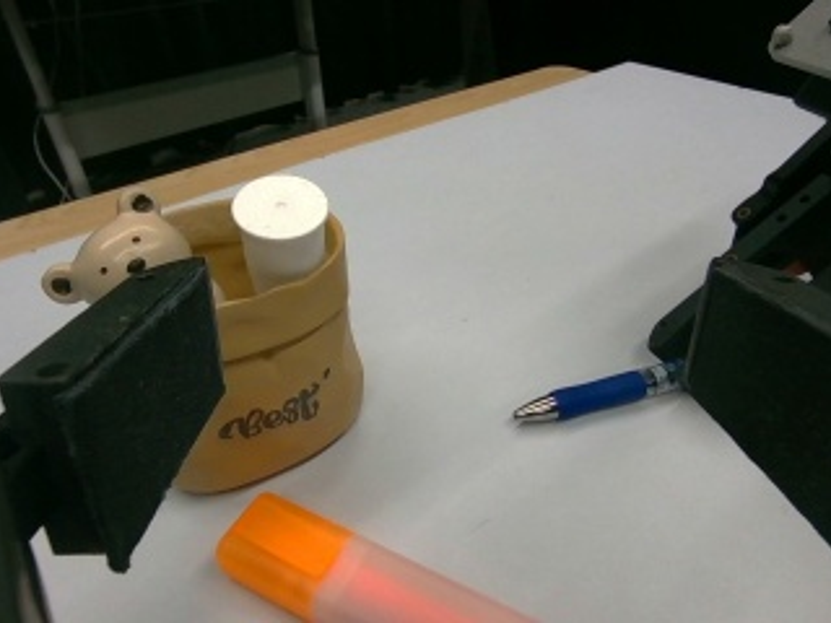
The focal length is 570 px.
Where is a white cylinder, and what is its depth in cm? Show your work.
Position in the image: (281, 227)
Opposite edges: (270, 177), (300, 277)
Apparent size = √((300 − 270)² + (277 − 177)²) = 104 px
Actual size ≈ 3.0 cm
Depth = focal length × actual size ÷ apparent size = 570 × 3.0 ÷ 104 = 16.4 cm
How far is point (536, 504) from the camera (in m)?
0.19
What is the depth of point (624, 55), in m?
1.13
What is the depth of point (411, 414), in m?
0.23
